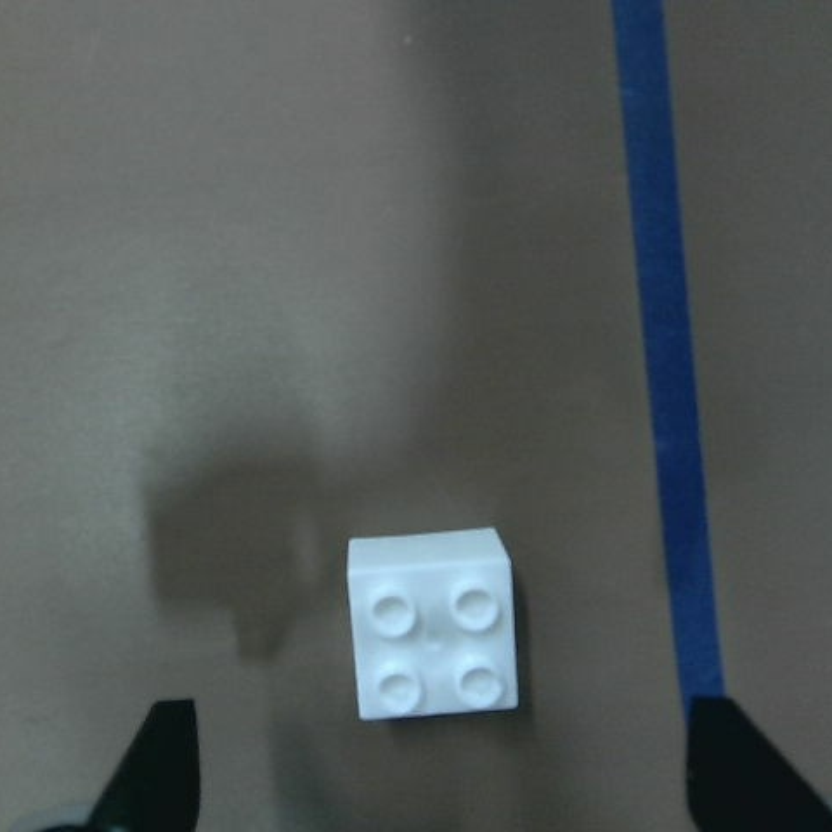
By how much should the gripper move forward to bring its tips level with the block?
About 0.8 centimetres.
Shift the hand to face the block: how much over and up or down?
Left by 0.2 centimetres, up by 2.0 centimetres.
